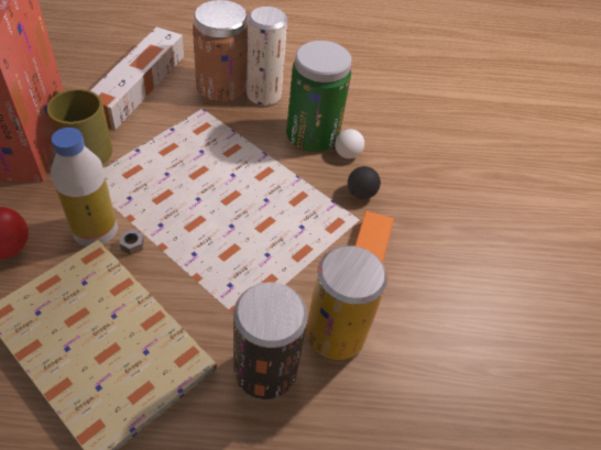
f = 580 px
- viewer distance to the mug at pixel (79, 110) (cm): 76
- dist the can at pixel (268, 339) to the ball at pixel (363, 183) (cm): 31
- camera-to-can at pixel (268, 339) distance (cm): 49
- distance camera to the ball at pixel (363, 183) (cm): 73
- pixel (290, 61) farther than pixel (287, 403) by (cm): 36
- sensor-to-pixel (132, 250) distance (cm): 67
